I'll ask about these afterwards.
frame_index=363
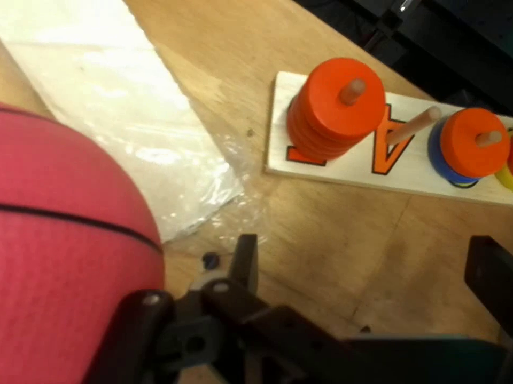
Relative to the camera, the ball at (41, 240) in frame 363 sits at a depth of 9.1 cm.
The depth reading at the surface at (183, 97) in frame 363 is 18.7 cm.
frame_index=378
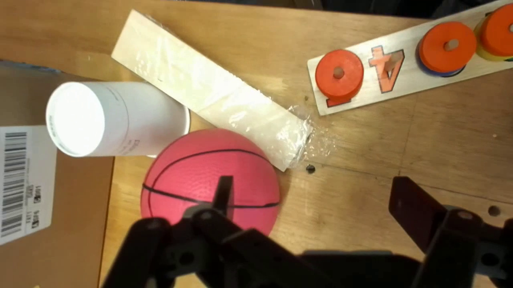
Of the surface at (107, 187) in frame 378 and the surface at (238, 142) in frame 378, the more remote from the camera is the surface at (107, 187) in frame 378.
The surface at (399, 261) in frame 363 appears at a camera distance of 21.4 cm.
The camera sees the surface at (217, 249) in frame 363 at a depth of 20.1 cm.
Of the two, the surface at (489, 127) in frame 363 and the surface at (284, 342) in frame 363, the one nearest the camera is the surface at (284, 342) in frame 363.
